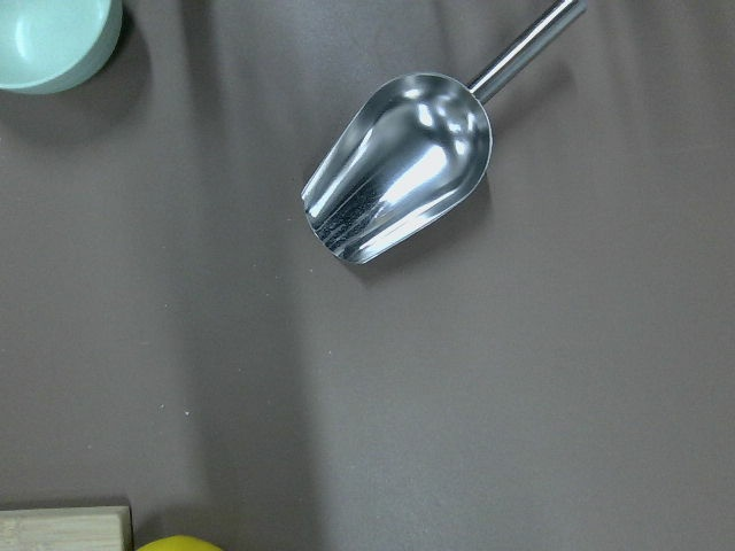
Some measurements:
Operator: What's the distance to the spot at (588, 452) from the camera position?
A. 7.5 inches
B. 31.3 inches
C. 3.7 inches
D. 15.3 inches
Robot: D. 15.3 inches
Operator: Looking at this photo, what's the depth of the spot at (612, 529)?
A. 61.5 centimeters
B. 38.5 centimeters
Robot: B. 38.5 centimeters
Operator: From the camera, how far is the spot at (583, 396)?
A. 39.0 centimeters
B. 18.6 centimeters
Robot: A. 39.0 centimeters
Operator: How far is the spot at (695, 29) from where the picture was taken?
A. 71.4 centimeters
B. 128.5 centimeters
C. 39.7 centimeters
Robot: C. 39.7 centimeters
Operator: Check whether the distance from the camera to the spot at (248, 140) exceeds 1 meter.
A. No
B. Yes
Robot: A. No
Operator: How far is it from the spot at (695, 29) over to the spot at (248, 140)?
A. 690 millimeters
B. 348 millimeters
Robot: B. 348 millimeters
